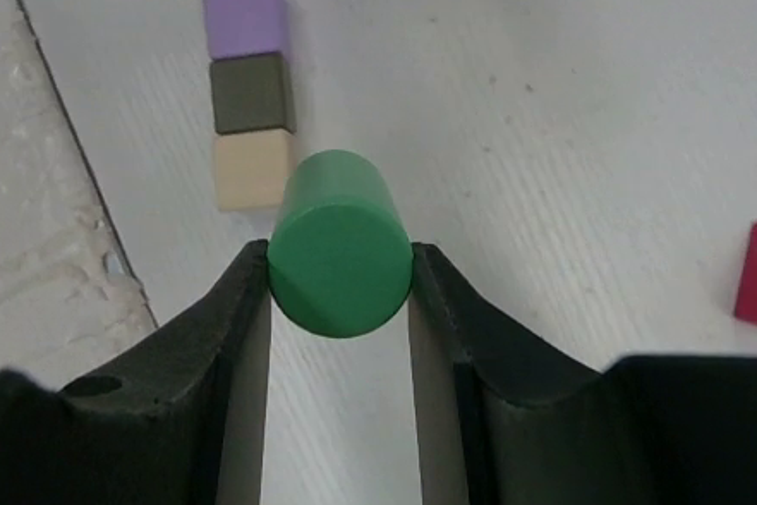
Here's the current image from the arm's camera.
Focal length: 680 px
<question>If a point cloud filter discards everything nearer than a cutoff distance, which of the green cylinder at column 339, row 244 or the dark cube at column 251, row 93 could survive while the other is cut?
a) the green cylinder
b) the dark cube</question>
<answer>b</answer>
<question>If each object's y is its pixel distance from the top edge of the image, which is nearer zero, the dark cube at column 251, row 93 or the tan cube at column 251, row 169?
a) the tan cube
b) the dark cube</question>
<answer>b</answer>
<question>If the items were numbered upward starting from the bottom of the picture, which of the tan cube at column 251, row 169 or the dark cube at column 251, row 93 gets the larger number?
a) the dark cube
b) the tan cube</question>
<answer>a</answer>
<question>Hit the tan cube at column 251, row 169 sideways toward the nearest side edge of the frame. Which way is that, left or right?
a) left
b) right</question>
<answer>a</answer>
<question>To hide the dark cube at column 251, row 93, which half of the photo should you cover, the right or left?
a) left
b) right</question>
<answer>a</answer>
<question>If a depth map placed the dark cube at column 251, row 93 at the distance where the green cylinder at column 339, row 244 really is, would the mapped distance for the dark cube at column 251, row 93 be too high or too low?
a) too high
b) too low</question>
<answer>b</answer>
